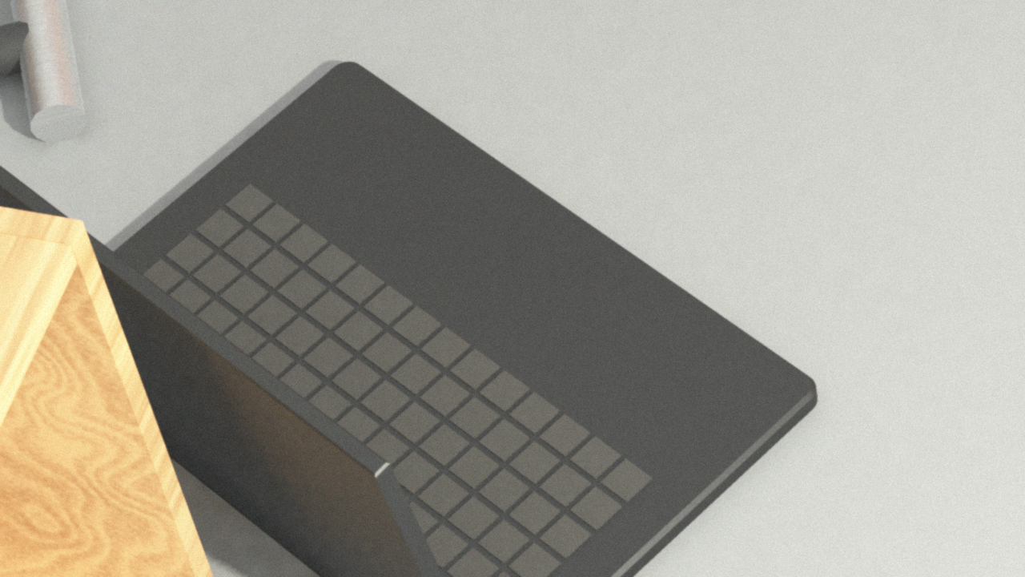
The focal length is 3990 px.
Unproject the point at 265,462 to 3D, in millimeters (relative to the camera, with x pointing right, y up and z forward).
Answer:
(-102, -72, 1647)

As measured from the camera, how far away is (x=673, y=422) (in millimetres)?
1748

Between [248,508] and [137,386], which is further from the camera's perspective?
[248,508]

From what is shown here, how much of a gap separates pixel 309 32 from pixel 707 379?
0.997 ft

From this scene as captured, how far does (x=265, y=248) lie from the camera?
1841mm

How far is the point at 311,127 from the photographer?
188.4 cm

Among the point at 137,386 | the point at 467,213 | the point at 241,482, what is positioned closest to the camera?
the point at 137,386

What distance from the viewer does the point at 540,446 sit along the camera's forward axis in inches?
68.89

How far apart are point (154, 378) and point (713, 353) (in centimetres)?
25.4

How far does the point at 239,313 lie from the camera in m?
1.821

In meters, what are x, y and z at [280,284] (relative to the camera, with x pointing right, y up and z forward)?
(-0.106, 0.002, 1.828)

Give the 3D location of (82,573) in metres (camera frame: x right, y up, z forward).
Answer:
(-0.185, -0.122, 1.710)

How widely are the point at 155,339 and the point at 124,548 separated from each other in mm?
103

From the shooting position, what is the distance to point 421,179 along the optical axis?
1.854 meters

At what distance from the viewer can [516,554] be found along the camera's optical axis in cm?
171.8

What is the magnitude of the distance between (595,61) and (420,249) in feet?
0.461

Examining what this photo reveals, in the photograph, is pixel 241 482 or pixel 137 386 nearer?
pixel 137 386

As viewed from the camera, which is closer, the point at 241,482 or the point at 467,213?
the point at 241,482

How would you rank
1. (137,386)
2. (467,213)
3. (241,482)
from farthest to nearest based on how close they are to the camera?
(467,213) → (241,482) → (137,386)

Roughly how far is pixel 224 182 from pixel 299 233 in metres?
0.051

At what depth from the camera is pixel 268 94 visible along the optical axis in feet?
6.287

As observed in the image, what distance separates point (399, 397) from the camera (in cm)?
177.7

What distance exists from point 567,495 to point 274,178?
0.782ft
